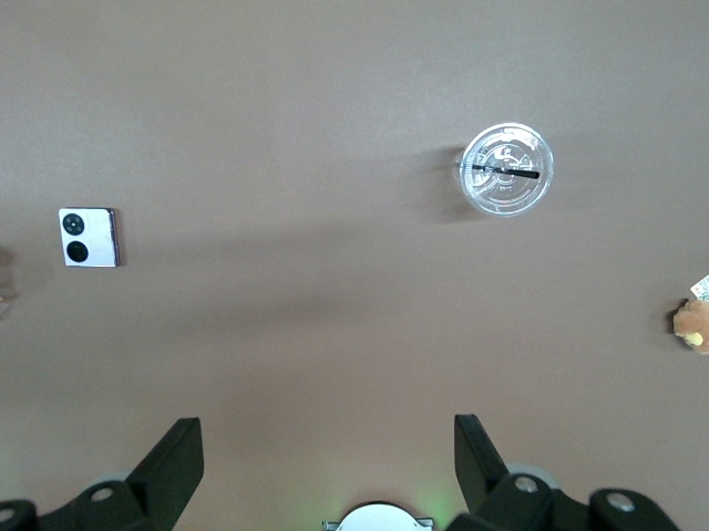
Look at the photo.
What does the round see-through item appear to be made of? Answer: Clear plastic
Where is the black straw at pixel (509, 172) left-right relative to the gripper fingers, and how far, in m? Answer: Right: 0.171 m
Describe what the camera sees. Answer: A plain grey-beige surface has a few items spread out on it, seen from above. There is a white item with two round black circles on the left, a clear cup with a dark straw-like stick toward the upper right, and part of a brown plush-looking item with a tag at the right edge. Black gripper parts show along the bottom, with a white rounded object between them.
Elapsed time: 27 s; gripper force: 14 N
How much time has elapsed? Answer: 27 s
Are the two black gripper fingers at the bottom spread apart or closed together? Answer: Spread apart
